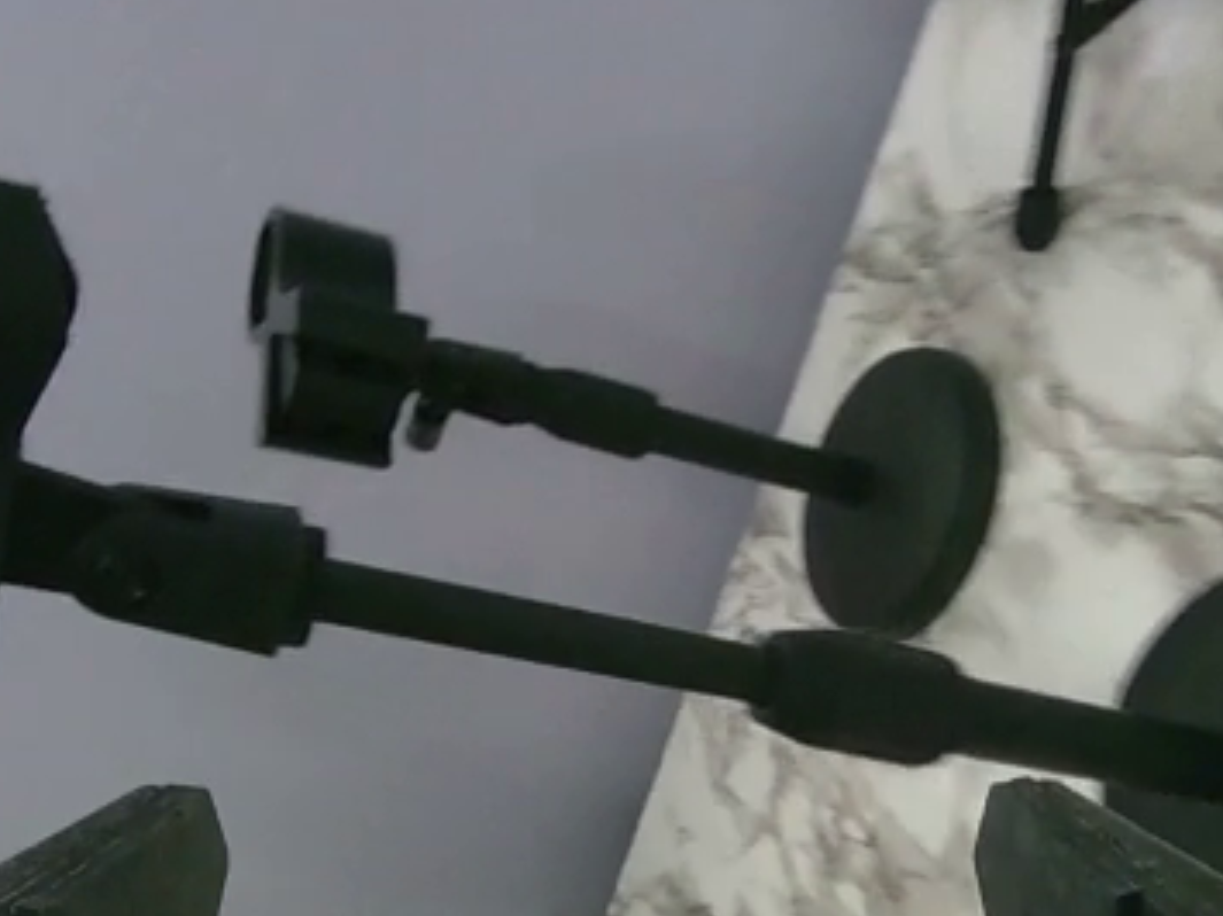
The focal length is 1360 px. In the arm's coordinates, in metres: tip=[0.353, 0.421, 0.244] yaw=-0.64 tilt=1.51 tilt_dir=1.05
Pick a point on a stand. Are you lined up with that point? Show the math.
Stand: at (900, 473)
Going straight down, the gripper lands: right of the picture
Gap right in the picture ≈ -0.171 m
Gap up in the picture ≈ 0.244 m
Picture right, in the arm's axes = (cos(yaw), sin(yaw)) = (cos(-0.64), sin(-0.64)) = (0.802, -0.597)
Picture up, in the arm's axes = (-sin(yaw), cos(yaw)) = (0.597, 0.802)
Move = gap right · picture right + gap up · picture up = -0.171 · (0.802, -0.597) + 0.244 · (0.597, 0.802) = (0.009, 0.298) m
Target = tip + move = (0.353, 0.421) + (0.009, 0.298) = (0.362, 0.719) m
Length of the move = √(0.009² + 0.298²) = 0.298 m
Lined up (within 0.02 m)? 0.298 ≥ 0.02, so no
